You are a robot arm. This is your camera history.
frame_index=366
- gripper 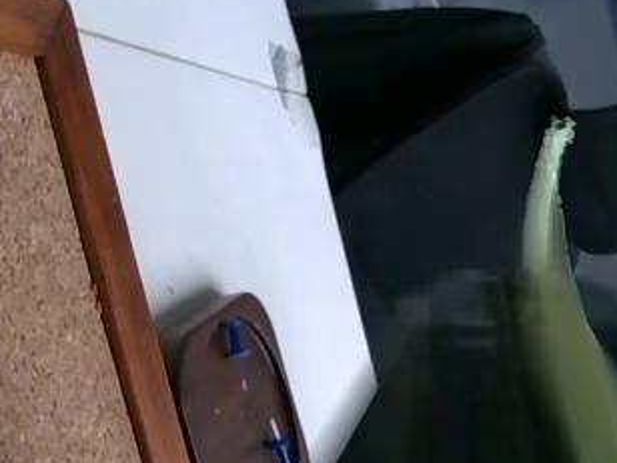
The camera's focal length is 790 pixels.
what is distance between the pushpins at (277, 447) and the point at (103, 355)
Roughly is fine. 12 centimeters
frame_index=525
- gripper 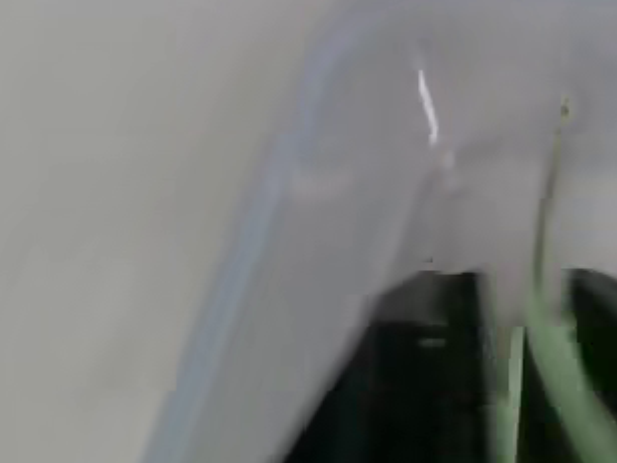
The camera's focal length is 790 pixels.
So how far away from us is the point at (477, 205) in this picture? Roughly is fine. 20 centimeters
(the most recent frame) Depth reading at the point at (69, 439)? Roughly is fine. 21 centimeters
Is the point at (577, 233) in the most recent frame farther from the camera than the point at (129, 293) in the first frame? No
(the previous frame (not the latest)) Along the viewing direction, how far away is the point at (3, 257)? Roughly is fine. 19 centimeters
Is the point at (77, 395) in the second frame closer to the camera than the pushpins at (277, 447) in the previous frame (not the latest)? Yes
